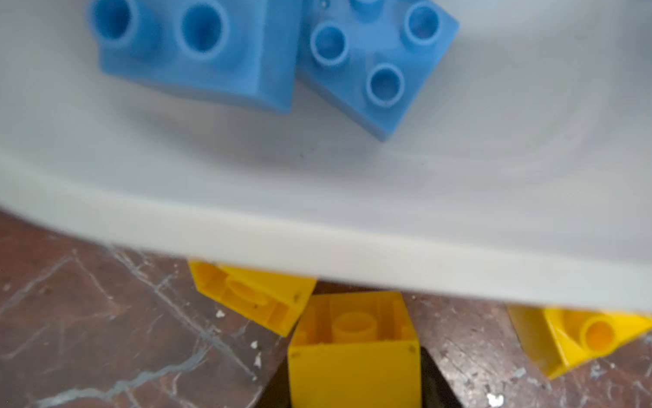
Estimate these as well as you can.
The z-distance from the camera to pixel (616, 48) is 77 millimeters.
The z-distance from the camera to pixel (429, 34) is 69 millimeters.
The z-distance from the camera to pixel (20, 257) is 112 millimeters.
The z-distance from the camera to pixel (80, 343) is 113 millimeters.
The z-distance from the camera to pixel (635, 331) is 64 millimeters.
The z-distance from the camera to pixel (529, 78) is 84 millimeters.
